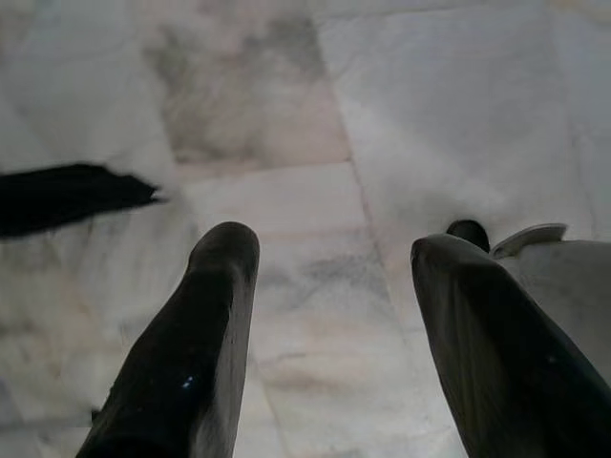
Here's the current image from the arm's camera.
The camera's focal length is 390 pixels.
Question: Tell me the distance from the viewpoint to pixel column 452, row 122.
Answer: The camera is 59.5cm from pixel column 452, row 122.

Question: Is pixel column 582, row 100 further back in the scene than pixel column 73, row 333? (Y/N)
Answer: N

Question: Work out how much farther pixel column 65, row 142 lies from the camera than pixel column 284, row 231 does.
Answer: Pixel column 65, row 142 is 16.7cm farther back.

Question: Not the pixel distance, the real one: how far is pixel column 73, row 333 from pixel column 65, row 142?
Answer: Looks like 42.0cm.

Question: Is pixel column 3, row 326 in excess of 220cm from the lens? (Y/N)
Answer: N

Question: what's the real distance pixel column 3, row 326 to pixel column 33, row 283
Answer: Looks like 14.0cm.

Question: Tell me how far into the scene pixel column 33, row 283 sits, measured from the camera.
Answer: About 86.2cm.

